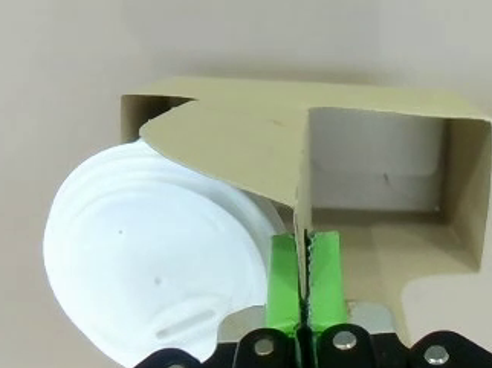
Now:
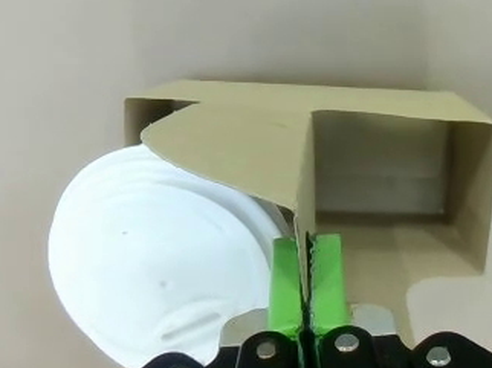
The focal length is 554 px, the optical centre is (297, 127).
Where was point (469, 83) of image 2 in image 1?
out of view
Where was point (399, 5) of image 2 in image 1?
out of view
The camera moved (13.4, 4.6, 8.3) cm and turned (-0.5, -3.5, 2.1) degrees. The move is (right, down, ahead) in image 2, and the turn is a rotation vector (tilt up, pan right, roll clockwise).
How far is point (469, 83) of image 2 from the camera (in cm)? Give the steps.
Same point in image 1: out of view, so can't triangulate
Estimated depth ≈ 38.1 cm
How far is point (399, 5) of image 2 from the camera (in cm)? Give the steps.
Same point in image 1: out of view, so can't triangulate
Estimated depth ≈ 37.2 cm
